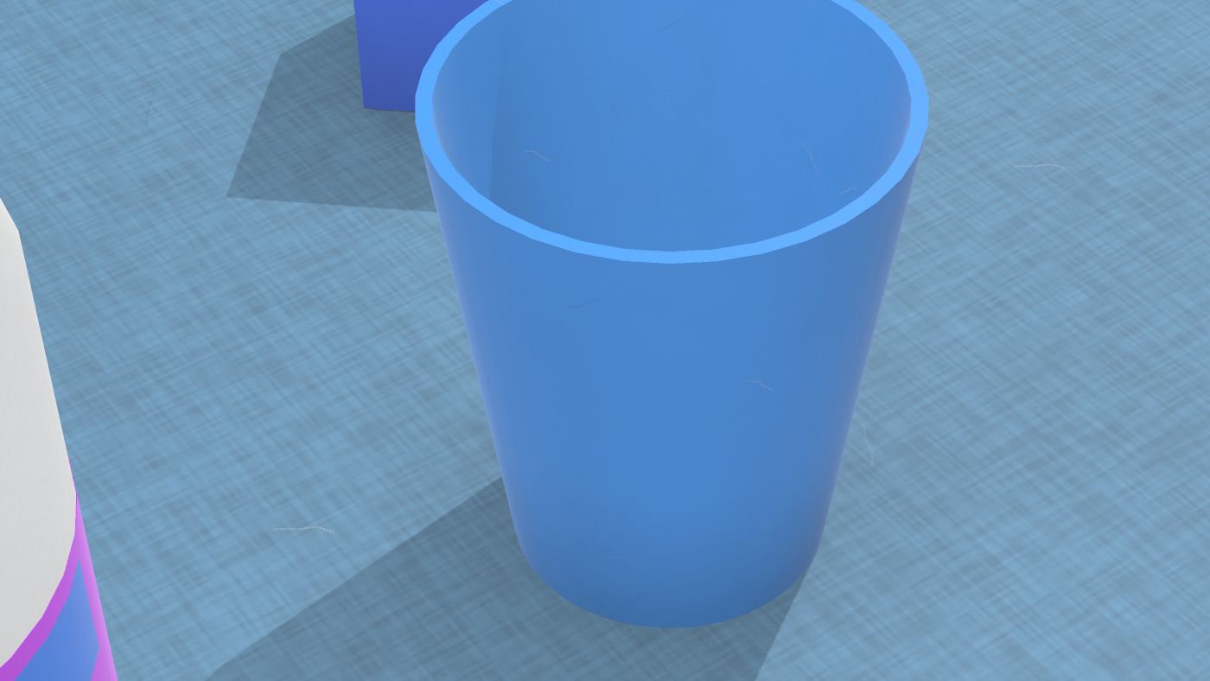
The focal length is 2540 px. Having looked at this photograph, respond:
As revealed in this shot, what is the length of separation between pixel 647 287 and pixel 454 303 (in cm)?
15.1

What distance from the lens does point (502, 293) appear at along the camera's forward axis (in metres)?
0.431

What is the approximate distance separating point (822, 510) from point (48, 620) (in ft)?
0.725

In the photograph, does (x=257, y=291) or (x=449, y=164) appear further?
(x=257, y=291)

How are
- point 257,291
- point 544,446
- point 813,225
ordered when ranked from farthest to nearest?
point 257,291 > point 544,446 > point 813,225

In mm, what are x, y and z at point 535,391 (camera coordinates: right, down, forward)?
(-12, 9, 446)

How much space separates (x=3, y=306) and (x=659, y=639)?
0.233 metres

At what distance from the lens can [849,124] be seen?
1.541 ft

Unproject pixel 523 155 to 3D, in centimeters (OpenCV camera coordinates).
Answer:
(-1.6, -3.5, 48.2)

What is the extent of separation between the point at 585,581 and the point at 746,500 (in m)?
0.041

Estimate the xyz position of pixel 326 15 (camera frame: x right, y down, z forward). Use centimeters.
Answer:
(-7.1, -8.2, 64.1)

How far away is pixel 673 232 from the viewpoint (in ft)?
1.659

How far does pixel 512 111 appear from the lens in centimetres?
47.5

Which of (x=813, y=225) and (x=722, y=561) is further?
(x=722, y=561)

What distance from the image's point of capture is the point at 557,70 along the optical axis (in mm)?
478

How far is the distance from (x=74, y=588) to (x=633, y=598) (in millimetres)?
194

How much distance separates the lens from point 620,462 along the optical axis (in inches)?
17.72

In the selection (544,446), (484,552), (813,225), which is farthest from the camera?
(484,552)

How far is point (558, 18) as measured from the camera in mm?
473

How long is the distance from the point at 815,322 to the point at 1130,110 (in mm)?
205

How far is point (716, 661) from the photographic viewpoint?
481 millimetres

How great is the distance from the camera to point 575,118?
48.6 cm

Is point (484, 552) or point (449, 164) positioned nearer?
point (449, 164)
